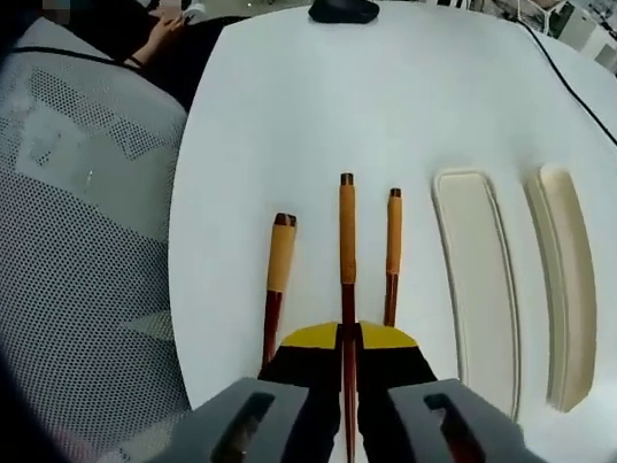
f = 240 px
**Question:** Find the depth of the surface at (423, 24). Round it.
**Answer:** Approx. 9 in

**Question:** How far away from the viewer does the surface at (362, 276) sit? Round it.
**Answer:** Approx. 6 in

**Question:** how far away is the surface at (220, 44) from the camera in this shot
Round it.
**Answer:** Approx. 11 in

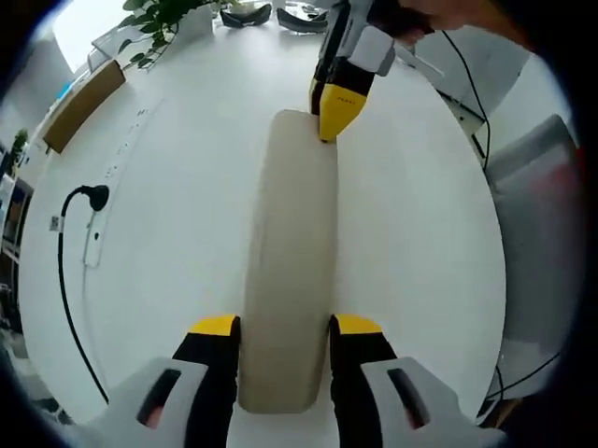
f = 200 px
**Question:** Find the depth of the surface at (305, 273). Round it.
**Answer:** Approx. 4 in

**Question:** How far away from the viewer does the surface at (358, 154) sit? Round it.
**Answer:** Approx. 8 in

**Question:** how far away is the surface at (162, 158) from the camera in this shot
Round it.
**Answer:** Approx. 8 in

